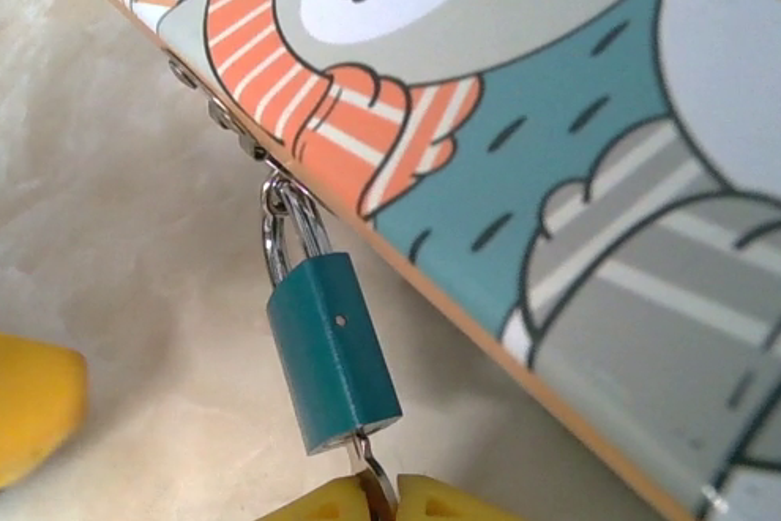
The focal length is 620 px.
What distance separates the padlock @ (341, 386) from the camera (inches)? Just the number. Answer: 3
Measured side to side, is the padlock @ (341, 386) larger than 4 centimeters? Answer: No
